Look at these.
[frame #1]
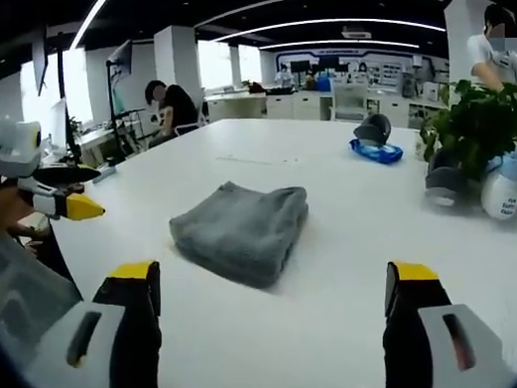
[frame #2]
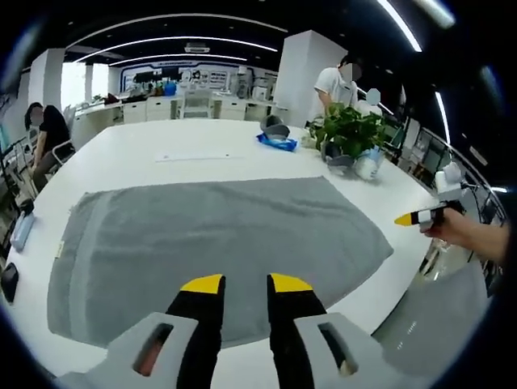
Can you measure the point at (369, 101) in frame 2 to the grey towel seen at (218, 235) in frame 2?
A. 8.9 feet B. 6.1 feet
A
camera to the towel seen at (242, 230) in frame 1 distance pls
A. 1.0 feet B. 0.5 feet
A
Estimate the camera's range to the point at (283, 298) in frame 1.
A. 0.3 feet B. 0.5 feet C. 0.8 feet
C
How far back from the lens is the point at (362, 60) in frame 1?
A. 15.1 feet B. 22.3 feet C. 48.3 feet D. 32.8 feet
A
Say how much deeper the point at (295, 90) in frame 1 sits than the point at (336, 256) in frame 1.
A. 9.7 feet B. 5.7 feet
A
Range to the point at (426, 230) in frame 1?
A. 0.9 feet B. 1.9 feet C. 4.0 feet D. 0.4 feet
A
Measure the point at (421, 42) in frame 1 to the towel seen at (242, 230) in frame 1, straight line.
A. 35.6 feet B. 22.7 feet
B
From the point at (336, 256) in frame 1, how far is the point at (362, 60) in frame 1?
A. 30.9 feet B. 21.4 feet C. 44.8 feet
B
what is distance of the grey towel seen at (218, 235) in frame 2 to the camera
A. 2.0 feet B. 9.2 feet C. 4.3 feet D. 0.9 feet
D
